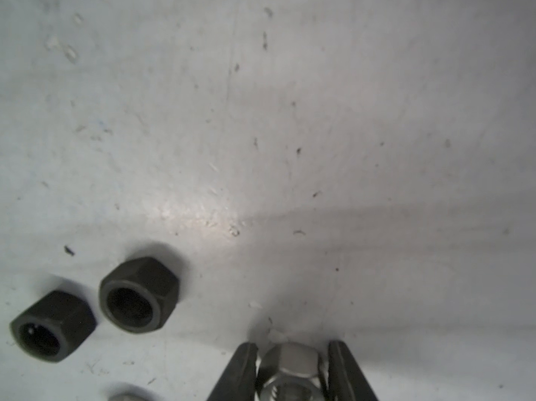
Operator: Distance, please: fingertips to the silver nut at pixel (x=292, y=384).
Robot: 0.8 cm
